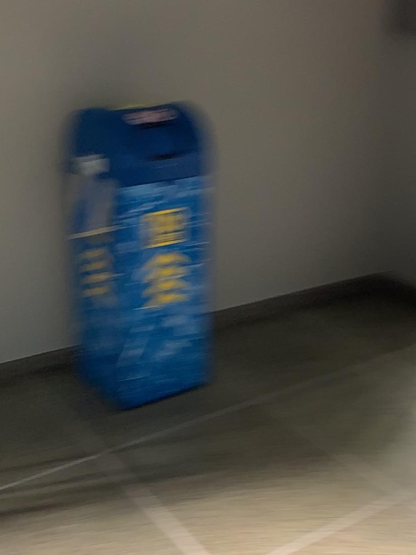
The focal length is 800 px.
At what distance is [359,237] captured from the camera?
4.05m

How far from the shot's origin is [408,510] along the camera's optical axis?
2.38 metres

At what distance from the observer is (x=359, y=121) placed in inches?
151

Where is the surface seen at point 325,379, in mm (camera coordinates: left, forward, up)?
(-471, 3175, -407)

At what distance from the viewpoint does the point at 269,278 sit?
12.5 ft

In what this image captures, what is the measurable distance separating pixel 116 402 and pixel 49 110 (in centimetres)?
111

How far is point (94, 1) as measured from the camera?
2940 millimetres

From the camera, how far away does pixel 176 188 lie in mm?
2760

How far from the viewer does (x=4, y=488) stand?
8.14 feet

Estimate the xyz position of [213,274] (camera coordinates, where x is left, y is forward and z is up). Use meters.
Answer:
(-0.03, 3.63, 0.01)

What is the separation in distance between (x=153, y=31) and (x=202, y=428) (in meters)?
1.53

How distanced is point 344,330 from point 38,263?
4.64 ft

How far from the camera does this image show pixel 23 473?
256 cm

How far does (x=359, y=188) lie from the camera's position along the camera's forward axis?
3.95m

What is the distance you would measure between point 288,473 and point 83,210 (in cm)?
119

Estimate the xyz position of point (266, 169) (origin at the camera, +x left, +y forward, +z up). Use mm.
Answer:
(-264, 3604, 487)
